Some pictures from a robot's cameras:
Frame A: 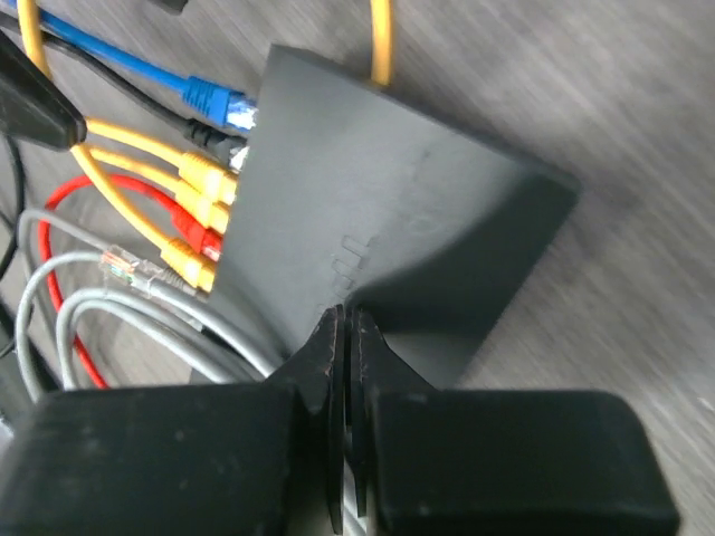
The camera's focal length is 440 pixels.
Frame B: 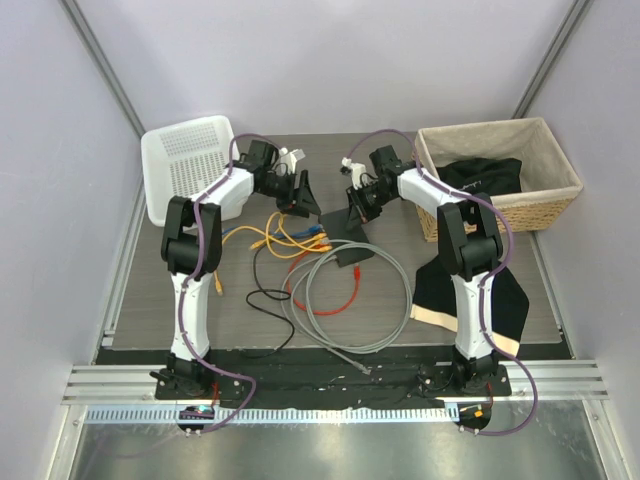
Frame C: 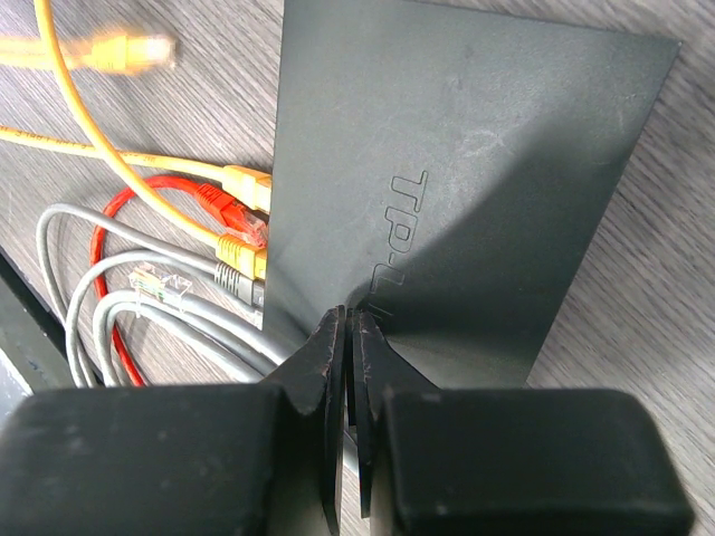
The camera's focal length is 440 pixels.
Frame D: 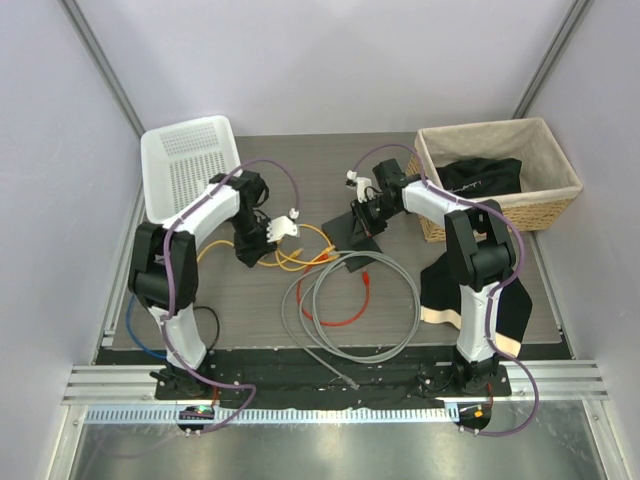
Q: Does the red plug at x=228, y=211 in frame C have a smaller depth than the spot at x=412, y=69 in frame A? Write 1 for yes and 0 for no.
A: 0
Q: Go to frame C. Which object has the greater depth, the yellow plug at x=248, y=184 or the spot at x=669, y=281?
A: the yellow plug at x=248, y=184
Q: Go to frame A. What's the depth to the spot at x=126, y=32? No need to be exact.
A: 207 mm
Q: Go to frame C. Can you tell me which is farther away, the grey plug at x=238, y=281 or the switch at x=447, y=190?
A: the grey plug
